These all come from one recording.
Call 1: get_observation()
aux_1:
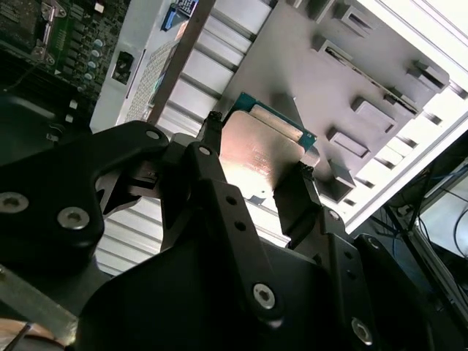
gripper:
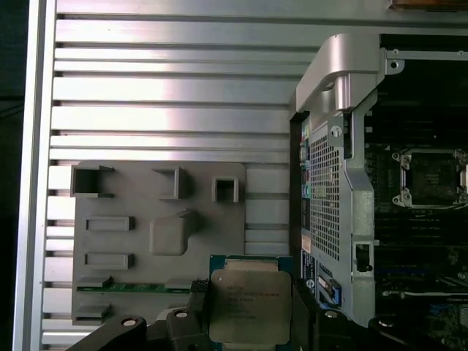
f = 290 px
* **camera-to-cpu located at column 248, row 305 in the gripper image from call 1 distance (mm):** 151
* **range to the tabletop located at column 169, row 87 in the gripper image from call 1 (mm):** 387
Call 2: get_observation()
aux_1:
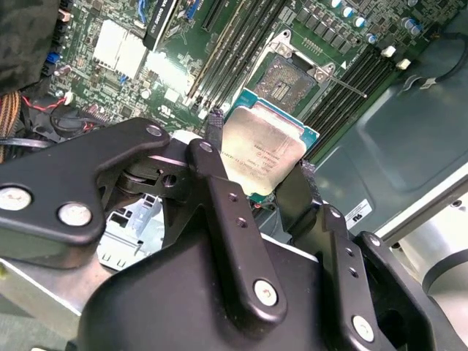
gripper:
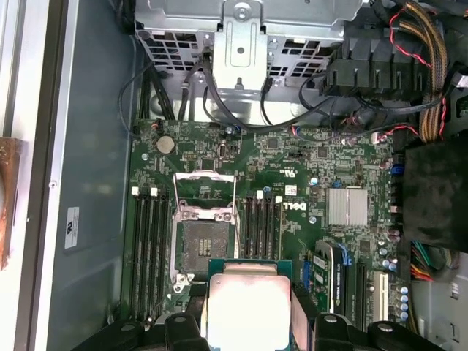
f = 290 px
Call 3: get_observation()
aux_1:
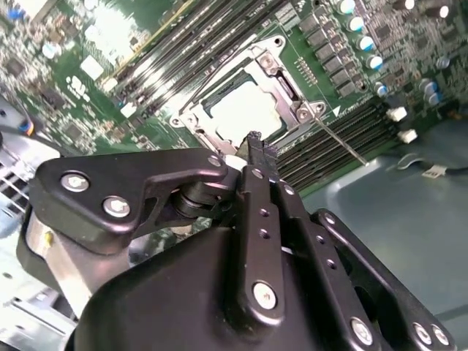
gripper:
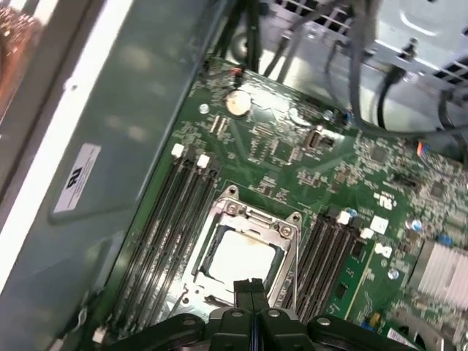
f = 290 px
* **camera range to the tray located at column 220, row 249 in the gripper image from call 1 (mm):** 372
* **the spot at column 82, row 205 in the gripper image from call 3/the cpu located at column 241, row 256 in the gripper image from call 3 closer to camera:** spot at column 82, row 205 in the gripper image from call 3
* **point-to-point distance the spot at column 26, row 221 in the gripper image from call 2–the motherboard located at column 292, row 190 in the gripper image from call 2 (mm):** 250
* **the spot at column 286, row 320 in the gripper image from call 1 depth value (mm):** 150
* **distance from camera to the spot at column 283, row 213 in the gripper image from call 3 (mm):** 233
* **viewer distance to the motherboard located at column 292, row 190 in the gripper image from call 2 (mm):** 332
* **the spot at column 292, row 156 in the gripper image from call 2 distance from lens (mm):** 334
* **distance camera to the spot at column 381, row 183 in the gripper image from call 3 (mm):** 237
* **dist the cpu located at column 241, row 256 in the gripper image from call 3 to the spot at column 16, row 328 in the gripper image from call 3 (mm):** 140
